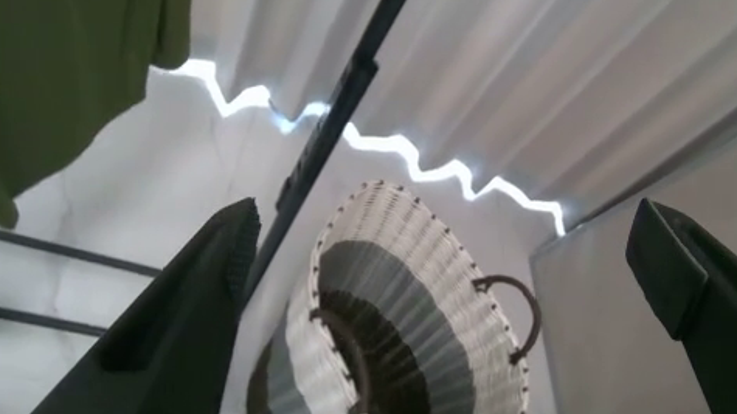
How far does pixel 472,169 lie from the point of view of this shot?
[A] 0.84m
[B] 1.56m
-> B
Camera distance of pixel 442,50?
[A] 2.70m
[B] 5.89m
[C] 1.24m
-> C
For the log: distance between pixel 442,50 and pixel 384,377?
[A] 0.53m
[B] 0.79m
[C] 1.15m
-> B
Could you work out the distance between pixel 171,27 and pixel 484,24?
[A] 0.36m
[B] 0.73m
[C] 0.08m
[D] 0.17m
-> B
Quick one: depth of pixel 384,377?
[A] 1.05m
[B] 3.83m
[C] 2.01m
-> A
Please report how much more distance separates the camera from pixel 315,22 than from pixel 171,27.
[A] 0.25m
[B] 0.49m
-> B
Depth to pixel 193,101, please.
[A] 0.16m
[B] 0.32m
[C] 0.65m
[D] 1.33m
-> D
